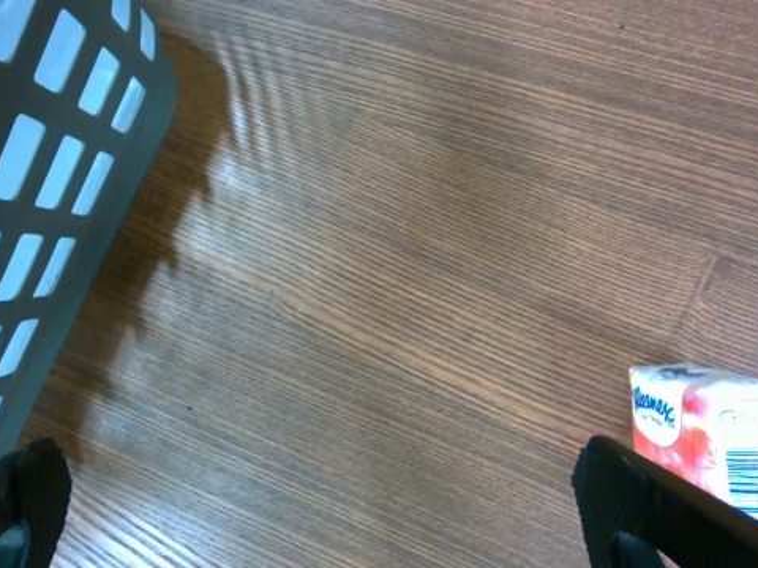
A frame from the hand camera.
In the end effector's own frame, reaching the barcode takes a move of 14 cm to the right, 6 cm down and 4 cm forward.
